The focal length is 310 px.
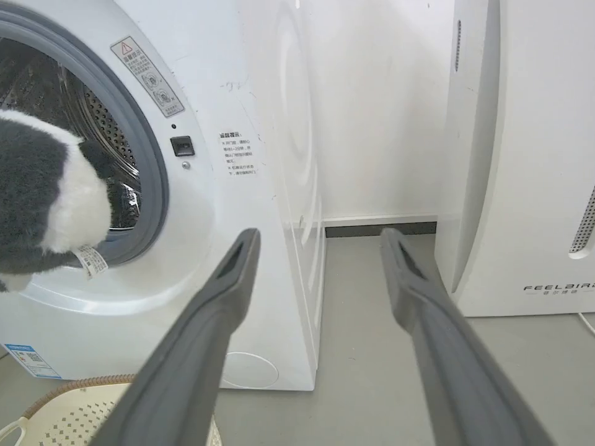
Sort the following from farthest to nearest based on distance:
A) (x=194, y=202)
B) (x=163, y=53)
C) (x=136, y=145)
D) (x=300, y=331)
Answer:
(x=300, y=331), (x=194, y=202), (x=136, y=145), (x=163, y=53)

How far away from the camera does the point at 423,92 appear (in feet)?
2.373

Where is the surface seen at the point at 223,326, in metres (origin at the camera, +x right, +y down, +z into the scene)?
(-0.019, 0.027, 0.081)

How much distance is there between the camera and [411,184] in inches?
33.49

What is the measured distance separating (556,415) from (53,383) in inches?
38.82

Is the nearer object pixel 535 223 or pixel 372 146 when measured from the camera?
pixel 535 223

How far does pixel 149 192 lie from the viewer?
0.380 metres

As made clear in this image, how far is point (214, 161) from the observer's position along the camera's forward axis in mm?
328

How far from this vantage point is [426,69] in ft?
2.288

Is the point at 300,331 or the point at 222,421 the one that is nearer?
the point at 300,331

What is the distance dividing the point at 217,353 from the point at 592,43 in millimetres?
527

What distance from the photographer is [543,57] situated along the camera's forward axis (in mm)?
356

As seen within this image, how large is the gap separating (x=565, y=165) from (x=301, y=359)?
1.653 feet

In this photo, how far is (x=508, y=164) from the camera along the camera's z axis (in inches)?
17.12

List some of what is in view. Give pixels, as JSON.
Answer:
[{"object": "steel drum", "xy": [44, 93]}, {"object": "small sewn tag", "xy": [89, 260]}]

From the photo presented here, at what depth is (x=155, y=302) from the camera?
47.2 cm

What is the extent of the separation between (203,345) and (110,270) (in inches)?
18.75

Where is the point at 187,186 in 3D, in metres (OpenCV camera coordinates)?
(-0.131, -0.044, 0.373)
